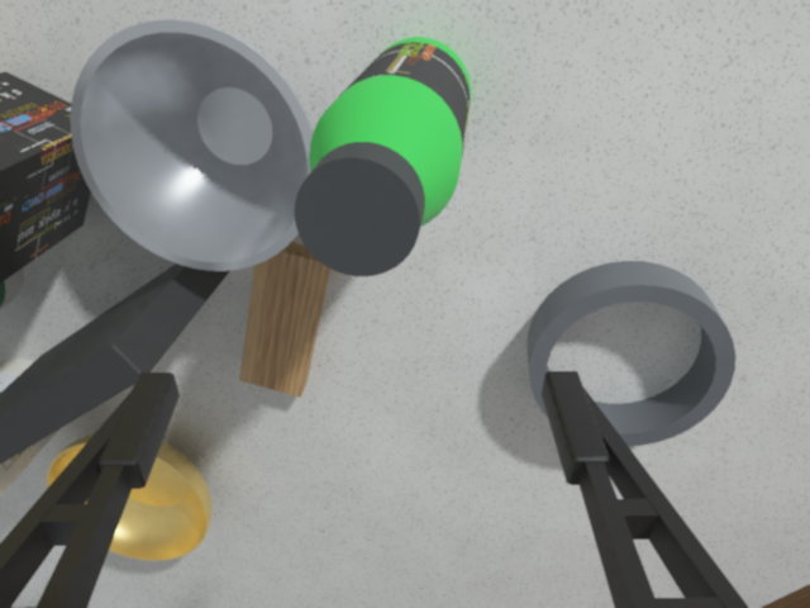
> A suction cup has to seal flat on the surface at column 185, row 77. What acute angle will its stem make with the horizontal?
39 deg
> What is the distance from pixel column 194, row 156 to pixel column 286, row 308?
3 inches
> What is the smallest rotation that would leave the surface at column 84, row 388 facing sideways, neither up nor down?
90 deg
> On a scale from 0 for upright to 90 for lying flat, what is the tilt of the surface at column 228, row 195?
39 deg
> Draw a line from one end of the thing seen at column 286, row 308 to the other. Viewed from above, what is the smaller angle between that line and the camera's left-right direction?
76 deg
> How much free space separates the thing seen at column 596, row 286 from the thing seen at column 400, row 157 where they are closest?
4 inches
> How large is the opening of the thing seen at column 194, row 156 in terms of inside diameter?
4 inches
